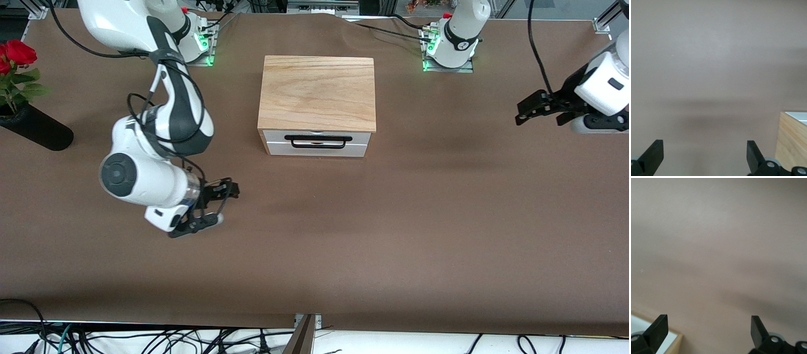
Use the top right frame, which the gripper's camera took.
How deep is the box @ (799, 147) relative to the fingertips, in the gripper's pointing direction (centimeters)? ~29.3 centimeters
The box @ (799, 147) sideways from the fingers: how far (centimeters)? Right: 29.4 centimeters
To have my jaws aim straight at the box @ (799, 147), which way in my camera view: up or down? Down
